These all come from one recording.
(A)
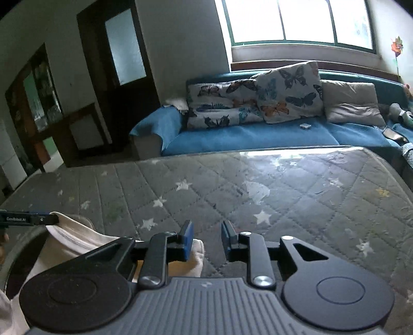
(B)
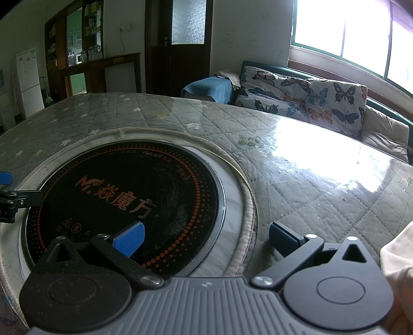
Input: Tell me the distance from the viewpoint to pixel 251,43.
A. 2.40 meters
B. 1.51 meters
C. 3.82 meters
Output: B.
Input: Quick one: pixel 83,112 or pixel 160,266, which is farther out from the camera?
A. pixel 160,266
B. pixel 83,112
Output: B.
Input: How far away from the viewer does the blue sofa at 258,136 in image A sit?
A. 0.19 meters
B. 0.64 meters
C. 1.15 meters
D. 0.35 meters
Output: C.
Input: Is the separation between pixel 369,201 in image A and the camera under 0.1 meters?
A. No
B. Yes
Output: A.
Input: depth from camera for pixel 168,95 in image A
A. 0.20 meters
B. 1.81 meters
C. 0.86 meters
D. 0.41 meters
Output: B.
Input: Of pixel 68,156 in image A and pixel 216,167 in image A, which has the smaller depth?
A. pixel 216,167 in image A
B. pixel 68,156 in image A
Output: A.
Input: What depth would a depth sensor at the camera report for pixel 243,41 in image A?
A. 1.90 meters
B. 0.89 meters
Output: A.
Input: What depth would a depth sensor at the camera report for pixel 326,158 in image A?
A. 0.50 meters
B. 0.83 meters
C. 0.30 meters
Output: C.
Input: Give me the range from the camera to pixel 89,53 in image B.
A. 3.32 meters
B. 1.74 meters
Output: B.
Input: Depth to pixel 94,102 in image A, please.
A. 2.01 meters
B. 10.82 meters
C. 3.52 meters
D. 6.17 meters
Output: A.
